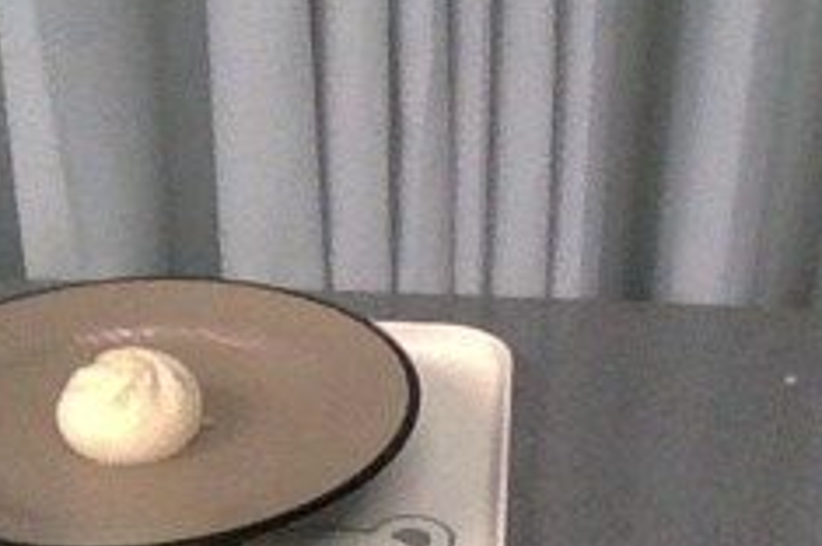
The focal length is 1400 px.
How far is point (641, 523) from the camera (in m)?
0.565
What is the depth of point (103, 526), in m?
0.518
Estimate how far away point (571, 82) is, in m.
0.690
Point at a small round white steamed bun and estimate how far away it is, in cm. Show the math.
Location: (127, 407)
Edges: (57, 406), (201, 406)
Span in the image = 201 - 57 = 144 px
True span: about 5.6 cm
Depth = focal length * true span / span in the image = 1400 * 5.6 / 144 = 54.4 cm
